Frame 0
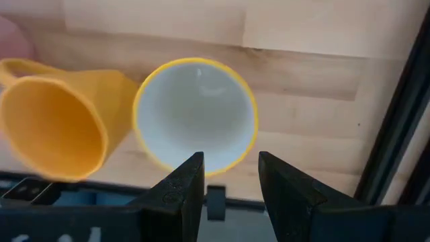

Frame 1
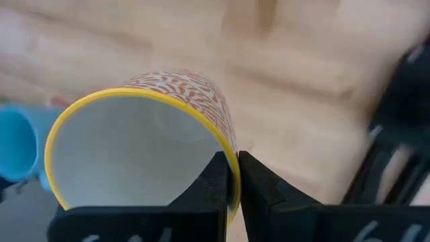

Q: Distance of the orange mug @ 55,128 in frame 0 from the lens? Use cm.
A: Somewhere near 18.5 cm.
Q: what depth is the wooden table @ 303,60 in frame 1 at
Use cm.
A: I'd say 32.0 cm.
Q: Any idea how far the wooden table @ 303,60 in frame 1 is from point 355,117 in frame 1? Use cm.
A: They're about 11.4 cm apart.
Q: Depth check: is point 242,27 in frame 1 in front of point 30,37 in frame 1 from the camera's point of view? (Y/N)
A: Y.
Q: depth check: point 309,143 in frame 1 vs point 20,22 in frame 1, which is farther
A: Point 20,22 in frame 1, it's more distant.
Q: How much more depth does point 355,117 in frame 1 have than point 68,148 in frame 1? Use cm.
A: Around 23.0 cm deeper.
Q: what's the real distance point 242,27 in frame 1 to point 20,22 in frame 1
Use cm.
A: Roughly 43.1 cm.
